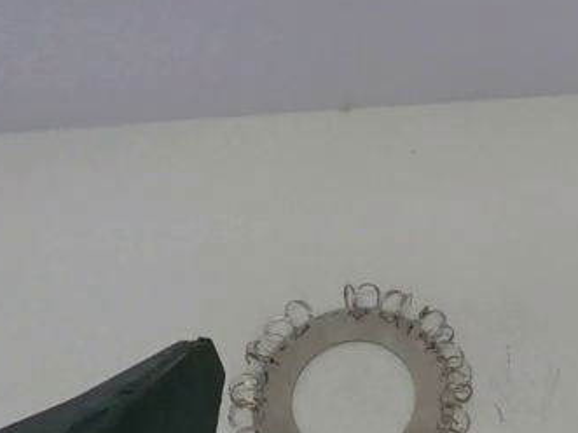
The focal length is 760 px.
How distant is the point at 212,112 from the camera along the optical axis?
0.70m

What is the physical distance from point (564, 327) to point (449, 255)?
104 mm

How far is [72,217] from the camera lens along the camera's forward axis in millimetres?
670

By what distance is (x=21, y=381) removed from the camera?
23.14 inches

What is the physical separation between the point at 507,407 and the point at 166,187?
1.115 ft

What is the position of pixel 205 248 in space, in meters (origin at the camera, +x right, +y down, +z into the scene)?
(-0.063, 0.026, 0.621)

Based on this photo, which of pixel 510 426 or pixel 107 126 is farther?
pixel 107 126

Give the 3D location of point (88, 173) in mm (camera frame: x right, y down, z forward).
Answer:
(-167, -35, 694)

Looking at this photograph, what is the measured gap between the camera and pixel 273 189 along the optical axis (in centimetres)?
64.0

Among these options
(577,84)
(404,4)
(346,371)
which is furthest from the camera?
(577,84)

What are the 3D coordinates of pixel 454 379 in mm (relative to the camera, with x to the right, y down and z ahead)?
(115, 113, 508)

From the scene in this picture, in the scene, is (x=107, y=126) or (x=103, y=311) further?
(x=107, y=126)

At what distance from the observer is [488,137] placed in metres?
0.62

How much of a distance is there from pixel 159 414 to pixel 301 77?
549mm

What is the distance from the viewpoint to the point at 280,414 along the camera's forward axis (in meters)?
0.52

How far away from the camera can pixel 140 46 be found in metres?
0.64

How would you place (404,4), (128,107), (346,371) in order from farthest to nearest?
(128,107) → (404,4) → (346,371)

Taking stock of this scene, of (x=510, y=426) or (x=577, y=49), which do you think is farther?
(x=577, y=49)

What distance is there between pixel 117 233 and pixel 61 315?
7.9 centimetres

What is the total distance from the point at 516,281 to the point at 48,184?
40.7cm

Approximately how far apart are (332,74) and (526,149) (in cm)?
17.3

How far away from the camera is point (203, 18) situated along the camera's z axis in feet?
1.99

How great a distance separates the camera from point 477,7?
0.57m
